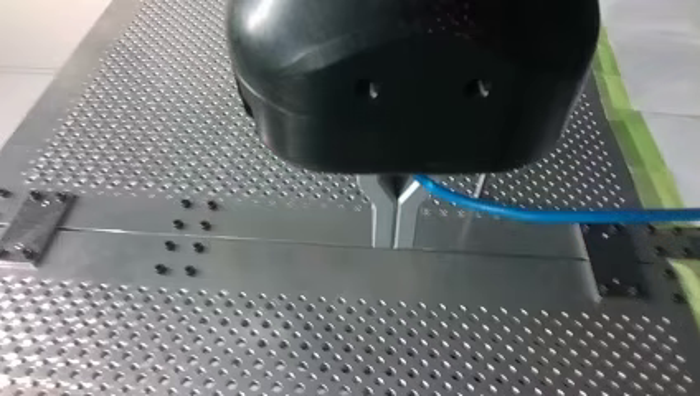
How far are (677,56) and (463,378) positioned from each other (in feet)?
2.250

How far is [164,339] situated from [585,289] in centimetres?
41.8

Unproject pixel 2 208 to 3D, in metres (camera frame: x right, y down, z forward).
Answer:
(-0.398, -0.005, 0.567)

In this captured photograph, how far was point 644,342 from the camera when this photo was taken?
0.480 metres

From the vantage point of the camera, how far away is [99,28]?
31.89 inches

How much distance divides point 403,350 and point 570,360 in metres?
0.154

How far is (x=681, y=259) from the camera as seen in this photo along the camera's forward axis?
21.30 inches

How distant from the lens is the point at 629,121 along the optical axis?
68.9 centimetres

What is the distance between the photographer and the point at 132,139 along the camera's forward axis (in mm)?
646

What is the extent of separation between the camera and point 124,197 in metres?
0.581

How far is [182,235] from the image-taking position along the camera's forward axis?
54.8 centimetres

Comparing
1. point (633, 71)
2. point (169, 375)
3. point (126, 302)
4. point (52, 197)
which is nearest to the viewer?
point (169, 375)

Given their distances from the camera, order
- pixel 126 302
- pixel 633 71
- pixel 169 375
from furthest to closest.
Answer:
pixel 633 71, pixel 126 302, pixel 169 375

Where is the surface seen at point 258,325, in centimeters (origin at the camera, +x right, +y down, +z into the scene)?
(-9.3, 10.8, 48.1)

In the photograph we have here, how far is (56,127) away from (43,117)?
0.104 ft

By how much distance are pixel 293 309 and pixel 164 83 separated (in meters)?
0.419

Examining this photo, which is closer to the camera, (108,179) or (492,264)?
(492,264)

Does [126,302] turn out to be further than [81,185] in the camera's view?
No

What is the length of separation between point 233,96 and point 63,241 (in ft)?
0.965

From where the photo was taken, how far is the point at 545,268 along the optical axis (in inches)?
20.93

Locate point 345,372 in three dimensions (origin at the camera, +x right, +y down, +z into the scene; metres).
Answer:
(-0.009, 0.145, 0.459)

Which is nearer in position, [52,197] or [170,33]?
[52,197]

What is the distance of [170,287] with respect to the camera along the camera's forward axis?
50.6 cm
